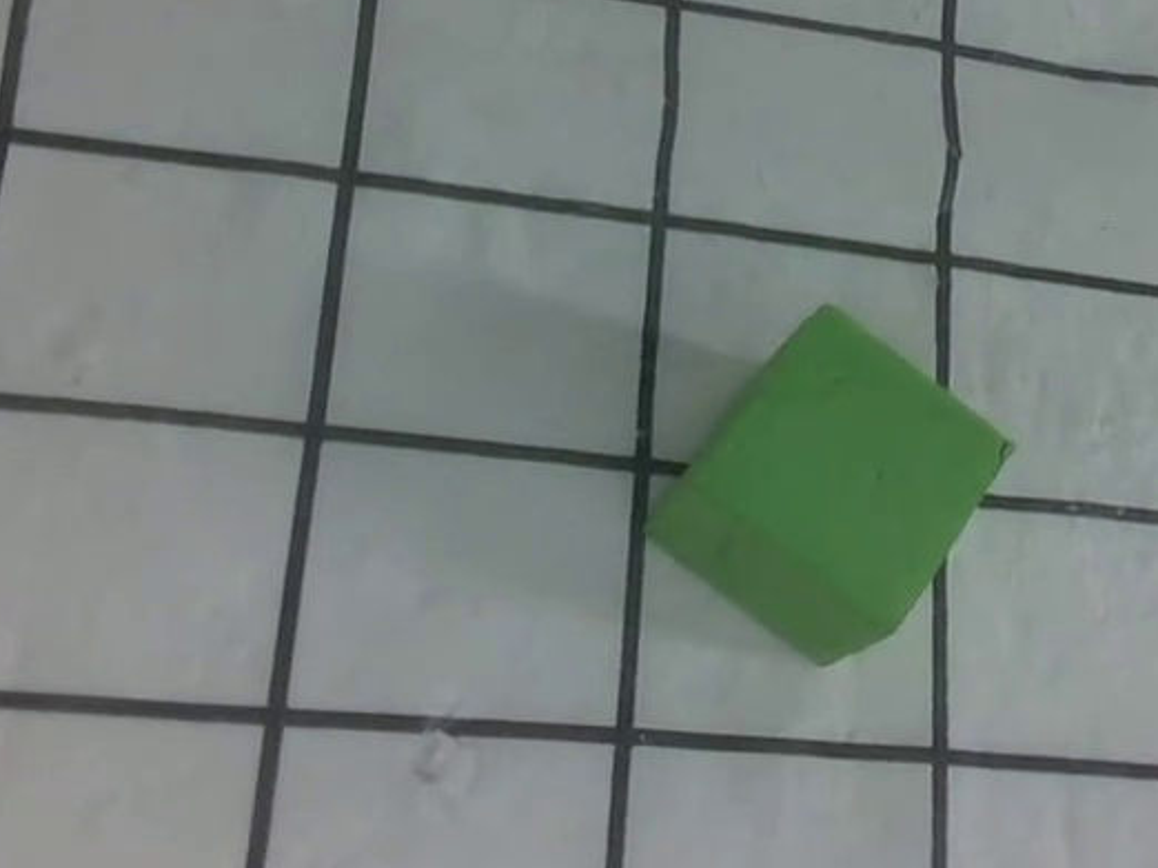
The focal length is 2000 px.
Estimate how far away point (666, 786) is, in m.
0.29
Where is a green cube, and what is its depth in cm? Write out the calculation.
Location: (841, 476)
Endpoints: (746, 609), (923, 373)
Size in pixels = √((923 − 746)² + (609 − 373)²) = 295 px
Real size ≈ 4.4 cm
Distance from the camera = focal length × real size ÷ size in pixels = 2000 × 4.4 ÷ 295 = 29.8 cm
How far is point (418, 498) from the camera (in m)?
0.29
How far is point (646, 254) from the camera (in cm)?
31.8
